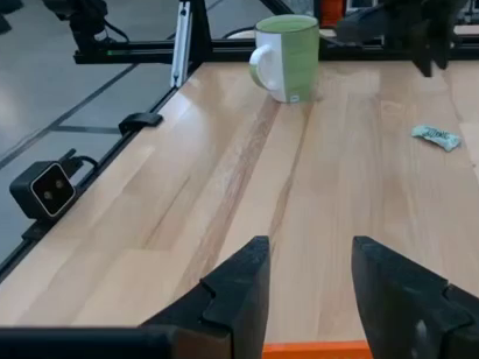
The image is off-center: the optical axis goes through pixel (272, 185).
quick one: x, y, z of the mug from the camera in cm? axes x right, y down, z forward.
(1.6, -17.3, 49.0)
